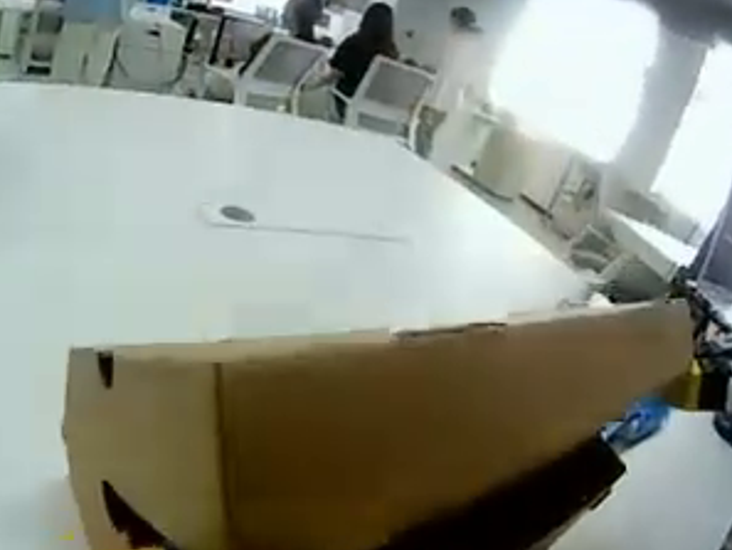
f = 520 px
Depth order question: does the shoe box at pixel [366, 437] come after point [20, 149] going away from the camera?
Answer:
no
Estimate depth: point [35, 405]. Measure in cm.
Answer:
25.7 cm
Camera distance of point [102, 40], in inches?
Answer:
86.5 in
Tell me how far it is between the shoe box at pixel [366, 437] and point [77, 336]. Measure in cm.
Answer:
30.6 cm
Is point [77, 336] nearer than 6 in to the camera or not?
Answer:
no
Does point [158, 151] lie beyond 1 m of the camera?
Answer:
no
